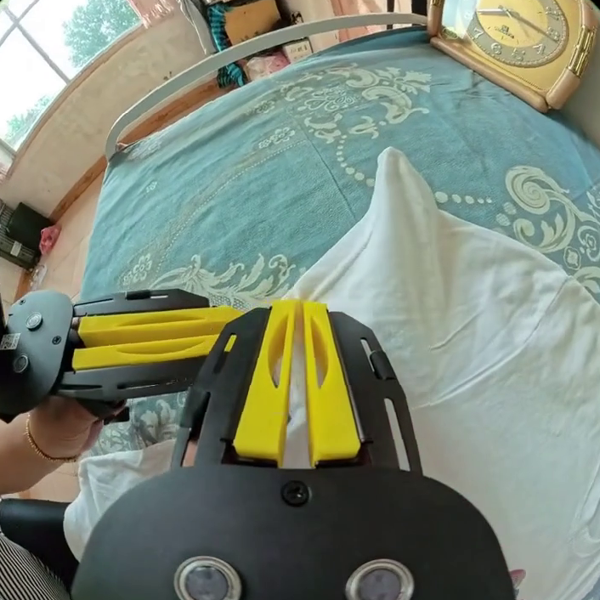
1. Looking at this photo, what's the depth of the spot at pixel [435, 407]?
Around 165 millimeters.
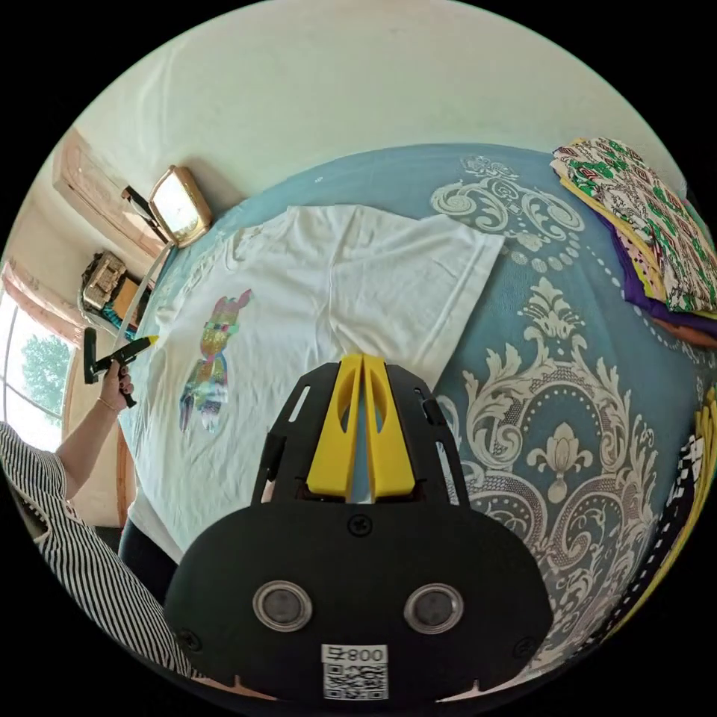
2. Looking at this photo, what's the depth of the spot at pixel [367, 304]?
Around 242 millimeters.
